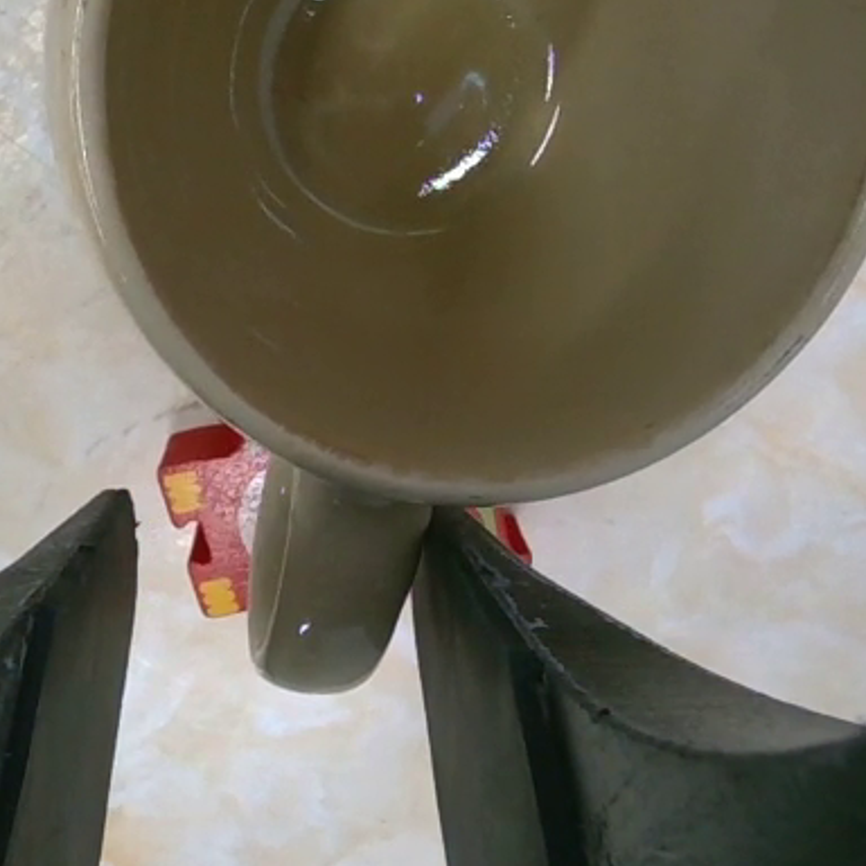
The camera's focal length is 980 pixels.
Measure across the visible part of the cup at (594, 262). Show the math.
True size: about 7.8 cm
Opposite edges: (104, 262), (858, 262)
Apparent size = 858 - 104 = 754 px
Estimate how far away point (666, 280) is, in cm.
12.3
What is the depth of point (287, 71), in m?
0.168
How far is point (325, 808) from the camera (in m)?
0.245
